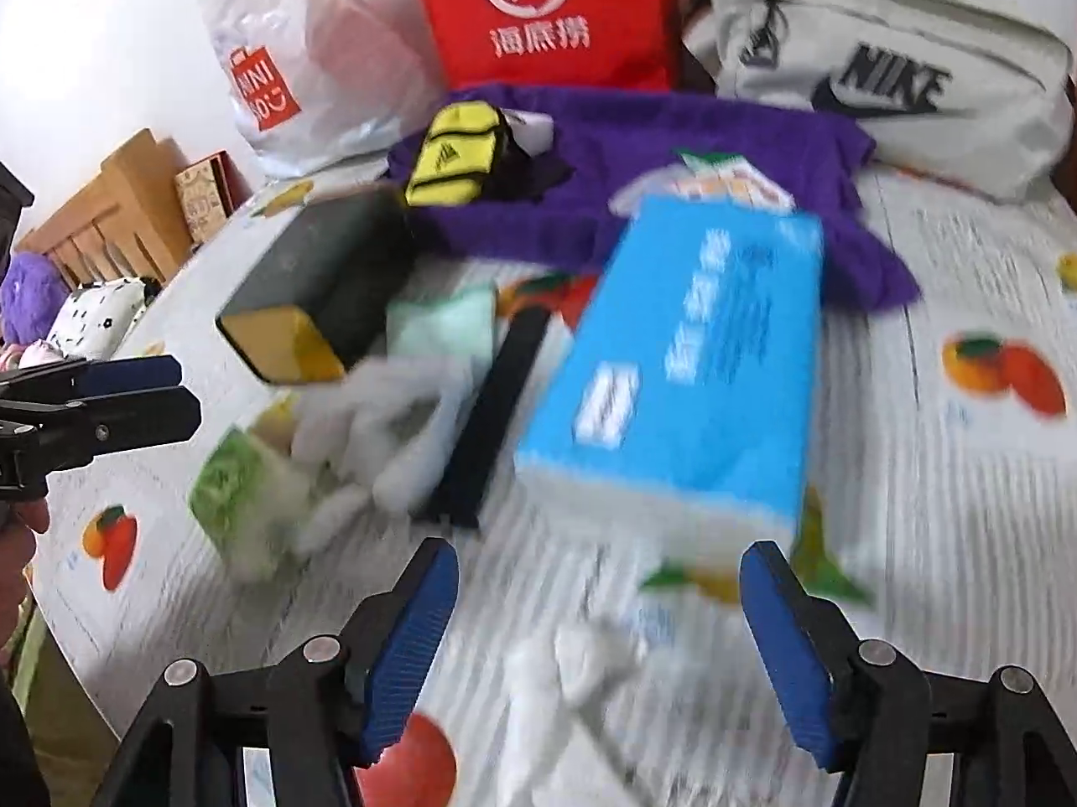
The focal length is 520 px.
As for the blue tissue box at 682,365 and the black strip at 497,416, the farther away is the black strip.
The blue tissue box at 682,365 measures 8.4 cm across.
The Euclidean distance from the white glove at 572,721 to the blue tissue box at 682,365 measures 12.5 cm.
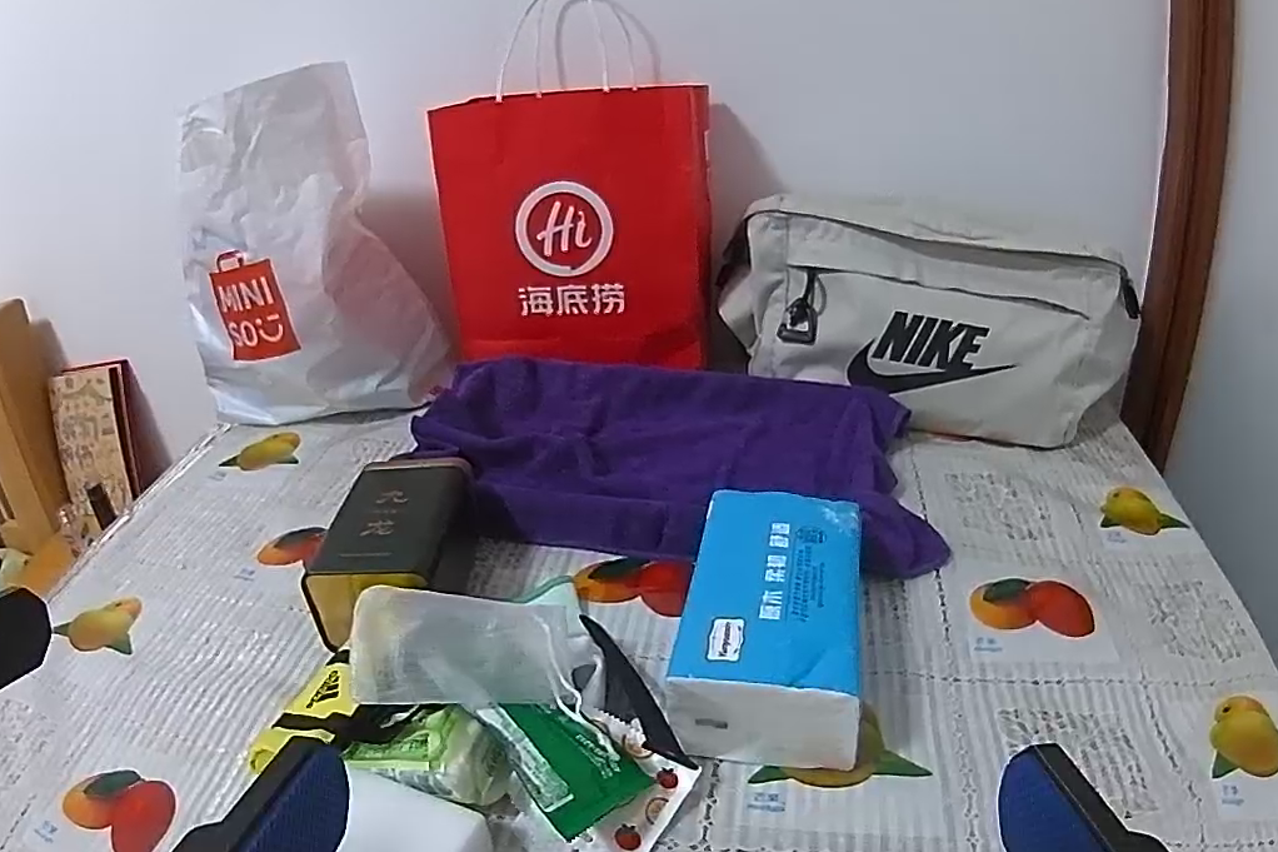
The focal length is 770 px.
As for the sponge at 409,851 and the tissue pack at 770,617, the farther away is the tissue pack.
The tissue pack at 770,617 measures 8.7 cm across.
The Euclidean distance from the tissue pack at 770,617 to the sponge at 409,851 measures 19.5 cm.
